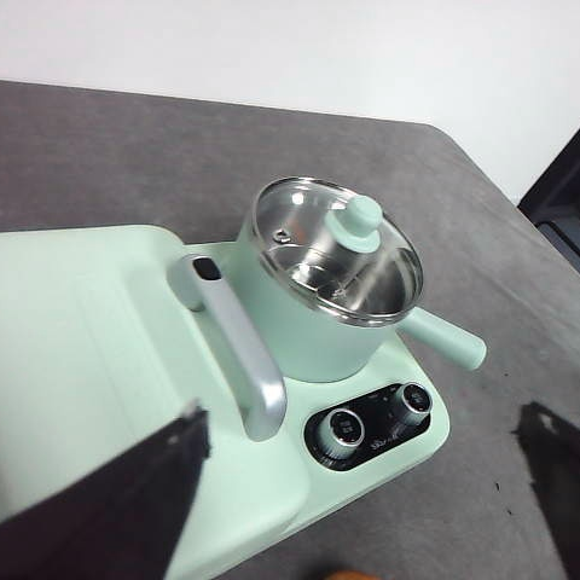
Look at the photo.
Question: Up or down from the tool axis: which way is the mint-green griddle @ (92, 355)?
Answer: down

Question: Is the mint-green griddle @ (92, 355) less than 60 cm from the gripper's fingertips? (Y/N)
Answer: Y

